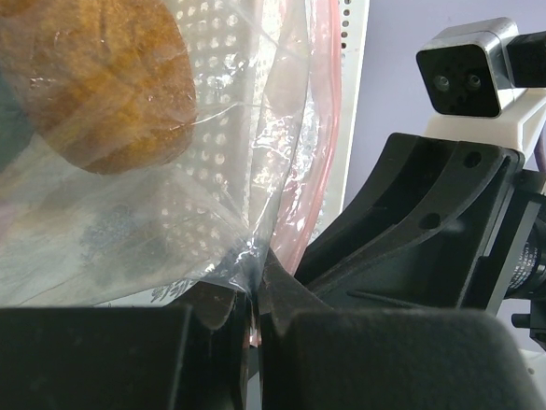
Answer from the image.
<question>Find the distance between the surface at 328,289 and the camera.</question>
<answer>Around 0.16 m</answer>
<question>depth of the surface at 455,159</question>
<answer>Around 0.17 m</answer>
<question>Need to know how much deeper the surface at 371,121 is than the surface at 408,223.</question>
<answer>Around 0.57 m</answer>
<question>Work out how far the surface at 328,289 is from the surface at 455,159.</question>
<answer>Around 0.08 m</answer>
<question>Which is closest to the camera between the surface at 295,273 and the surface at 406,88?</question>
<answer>The surface at 295,273</answer>
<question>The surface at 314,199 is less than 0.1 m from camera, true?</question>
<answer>No</answer>
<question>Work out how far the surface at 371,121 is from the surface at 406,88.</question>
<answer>Around 0.09 m</answer>
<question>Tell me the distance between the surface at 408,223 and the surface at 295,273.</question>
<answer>Around 0.05 m</answer>
